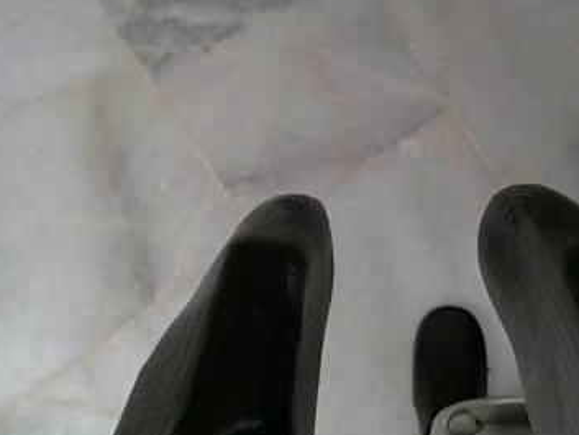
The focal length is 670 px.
**What's the camera depth reading for point (x=186, y=176) (centimetres)?**
About 70.4 cm

**In three-dimensional space, how far apart are point (x=128, y=274) and point (x=565, y=169) (centimetres)?**
About 45.3 cm

**How far would I have to move to get from point (x=30, y=309) to point (x=466, y=140) in a straight line (centimetres)?**
About 47.5 cm

**How far is point (x=401, y=427) away from point (x=125, y=181) (centimetres)?**
About 37.1 cm

**At what distance from the camera does point (x=128, y=274) appear (centimetres)?**
About 70.2 cm

**Estimate depth: point (x=565, y=169). [centimetres]**
About 64.8 cm

**camera to point (x=125, y=181) distance pls
[centimetres]**
About 71.4 cm

